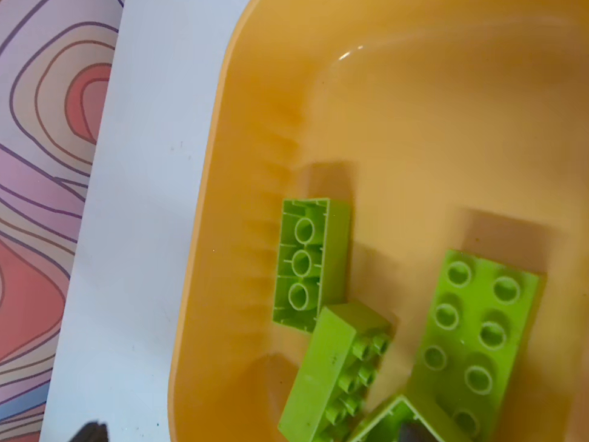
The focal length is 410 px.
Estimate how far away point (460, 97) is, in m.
0.18
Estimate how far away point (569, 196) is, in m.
0.15
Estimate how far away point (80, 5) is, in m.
0.48
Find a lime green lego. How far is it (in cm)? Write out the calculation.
Position in the image: (486, 296)
Endpoints: (447, 413), (496, 262)
Apparent size = √((496 − 447)² + (413 − 262)²) = 159 px
True size ≈ 5.7 cm
Distance from the camera = focal length × true size ÷ apparent size = 410 × 5.7 ÷ 159 = 14.7 cm
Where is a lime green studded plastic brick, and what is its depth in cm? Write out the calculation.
Position in the image: (316, 220)
Endpoints: (277, 261), (345, 268)
Apparent size = √((345 − 277)² + (268 − 261)²) = 68 px
True size ≈ 3.7 cm
Distance from the camera = focal length × true size ÷ apparent size = 410 × 3.7 ÷ 68 = 22.3 cm
